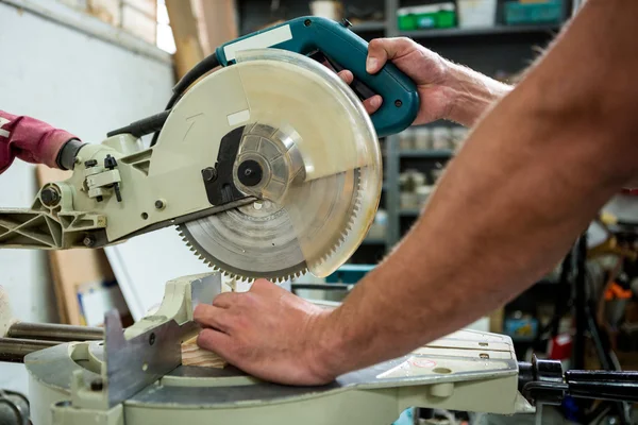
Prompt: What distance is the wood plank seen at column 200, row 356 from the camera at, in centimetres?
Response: 93 cm

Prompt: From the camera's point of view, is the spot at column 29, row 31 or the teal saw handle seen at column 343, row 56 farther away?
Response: The spot at column 29, row 31

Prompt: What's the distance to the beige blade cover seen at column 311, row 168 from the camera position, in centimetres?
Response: 92 cm

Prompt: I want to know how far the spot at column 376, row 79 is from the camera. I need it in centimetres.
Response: 103 cm

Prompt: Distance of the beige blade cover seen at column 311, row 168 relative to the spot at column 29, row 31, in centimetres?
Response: 89 cm

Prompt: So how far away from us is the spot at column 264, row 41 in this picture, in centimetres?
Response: 100 cm

